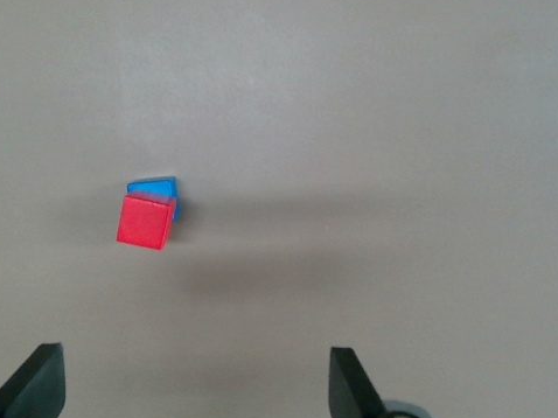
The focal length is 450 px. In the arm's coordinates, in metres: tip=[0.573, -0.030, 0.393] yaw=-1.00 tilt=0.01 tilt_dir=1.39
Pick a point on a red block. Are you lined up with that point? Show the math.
Red block: pixel (146, 220)
Spot straight below the gripper: (221, 205)
Offset right in the picture ≈ -0.075 m
Offset up in the picture ≈ 0.000 m
Picture right, in the arm's axes = (cos(yaw), sin(yaw)) = (cos(-1.00), sin(-1.00)) = (0.540, -0.841)
Picture up, in the arm's axes = (-sin(yaw), cos(yaw)) = (0.841, 0.540)
Move = offset right · picture right + offset up · picture up = -0.075 · (0.540, -0.841) + 0.000 · (0.841, 0.540) = (-0.041, 0.063) m
Goal = tip + move = (0.573, -0.030) + (-0.041, 0.063) = (0.532, 0.033) m
Distance to move = √((-0.041)² + 0.063²) = 0.075 m
Lined up (within 0.02 m)? 0.075 ≥ 0.02, so no
